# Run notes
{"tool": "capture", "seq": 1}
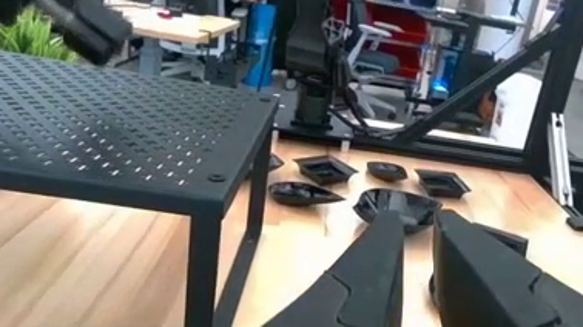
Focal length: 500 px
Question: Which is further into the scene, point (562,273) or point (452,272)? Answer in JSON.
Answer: {"estimate": "point (562,273)"}

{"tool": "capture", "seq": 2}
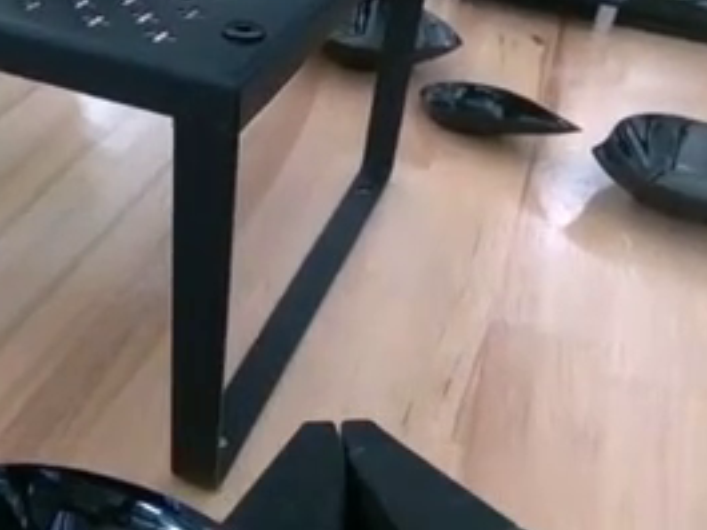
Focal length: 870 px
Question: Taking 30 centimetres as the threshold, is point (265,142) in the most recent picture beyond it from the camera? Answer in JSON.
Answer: {"estimate": true}

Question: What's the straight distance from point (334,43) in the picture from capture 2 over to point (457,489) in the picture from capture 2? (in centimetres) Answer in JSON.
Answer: {"estimate_cm": 46.2}

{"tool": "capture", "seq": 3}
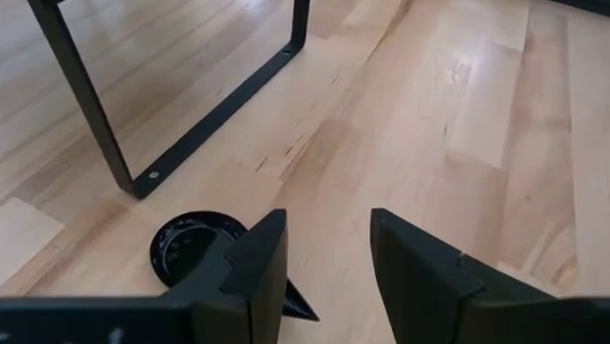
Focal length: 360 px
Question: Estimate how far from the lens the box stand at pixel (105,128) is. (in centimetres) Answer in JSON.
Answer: {"estimate_cm": 17.1}

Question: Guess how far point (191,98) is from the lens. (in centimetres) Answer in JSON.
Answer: {"estimate_cm": 28.6}

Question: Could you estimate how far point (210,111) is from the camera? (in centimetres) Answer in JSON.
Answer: {"estimate_cm": 27.9}

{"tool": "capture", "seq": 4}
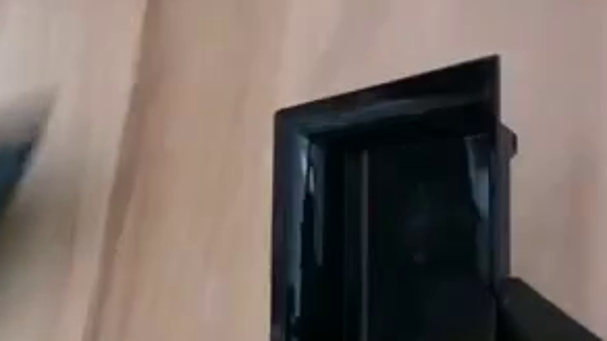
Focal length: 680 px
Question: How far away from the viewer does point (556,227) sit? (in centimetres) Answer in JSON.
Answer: {"estimate_cm": 17.6}

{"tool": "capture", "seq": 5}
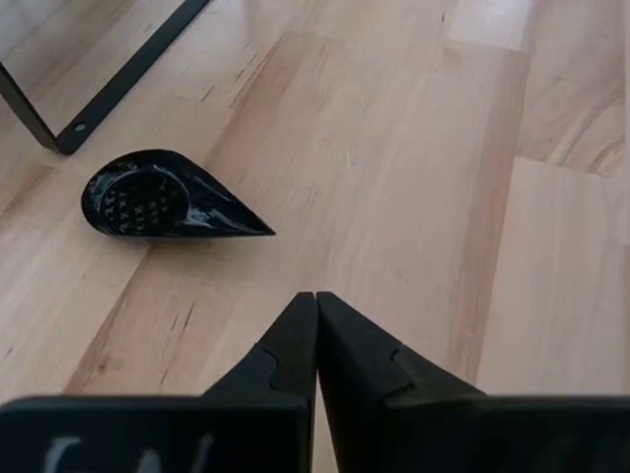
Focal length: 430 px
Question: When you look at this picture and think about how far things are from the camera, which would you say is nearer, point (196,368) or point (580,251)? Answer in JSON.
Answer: {"estimate": "point (196,368)"}

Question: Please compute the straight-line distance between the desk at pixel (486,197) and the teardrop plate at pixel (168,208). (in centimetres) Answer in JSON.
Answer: {"estimate_cm": 14.0}

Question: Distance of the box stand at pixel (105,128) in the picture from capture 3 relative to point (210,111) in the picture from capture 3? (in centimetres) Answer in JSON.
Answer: {"estimate_cm": 11.3}

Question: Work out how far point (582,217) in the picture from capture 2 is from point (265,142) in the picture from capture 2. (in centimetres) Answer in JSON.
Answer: {"estimate_cm": 16.0}

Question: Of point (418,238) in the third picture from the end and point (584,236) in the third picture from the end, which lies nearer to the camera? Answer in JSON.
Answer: {"estimate": "point (418,238) in the third picture from the end"}

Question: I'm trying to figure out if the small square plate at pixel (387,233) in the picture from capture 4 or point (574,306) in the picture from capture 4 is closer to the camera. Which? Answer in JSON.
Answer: {"estimate": "small square plate at pixel (387,233) in the picture from capture 4"}

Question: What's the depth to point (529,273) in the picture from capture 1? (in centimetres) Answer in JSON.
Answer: {"estimate_cm": 6.8}

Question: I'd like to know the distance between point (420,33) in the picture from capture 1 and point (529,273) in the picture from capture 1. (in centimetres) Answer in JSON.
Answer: {"estimate_cm": 382.4}

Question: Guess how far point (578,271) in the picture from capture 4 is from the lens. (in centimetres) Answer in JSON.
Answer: {"estimate_cm": 17.1}

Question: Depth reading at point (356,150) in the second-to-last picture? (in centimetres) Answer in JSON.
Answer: {"estimate_cm": 13.4}

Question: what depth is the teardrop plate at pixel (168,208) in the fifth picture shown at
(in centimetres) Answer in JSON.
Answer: {"estimate_cm": 17.8}

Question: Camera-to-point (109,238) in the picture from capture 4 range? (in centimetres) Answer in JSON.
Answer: {"estimate_cm": 21.0}

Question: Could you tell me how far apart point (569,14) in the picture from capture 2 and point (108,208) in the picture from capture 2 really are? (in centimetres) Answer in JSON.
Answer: {"estimate_cm": 40.8}

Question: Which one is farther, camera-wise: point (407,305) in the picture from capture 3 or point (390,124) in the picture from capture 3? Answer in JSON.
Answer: {"estimate": "point (390,124) in the picture from capture 3"}

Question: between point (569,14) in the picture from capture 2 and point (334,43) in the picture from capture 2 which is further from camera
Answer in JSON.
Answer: {"estimate": "point (569,14) in the picture from capture 2"}

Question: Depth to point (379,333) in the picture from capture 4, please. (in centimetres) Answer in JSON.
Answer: {"estimate_cm": 12.4}

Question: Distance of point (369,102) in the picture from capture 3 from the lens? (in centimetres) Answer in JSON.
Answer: {"estimate_cm": 30.7}

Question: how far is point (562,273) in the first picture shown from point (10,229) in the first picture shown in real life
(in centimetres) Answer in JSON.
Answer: {"estimate_cm": 52.2}

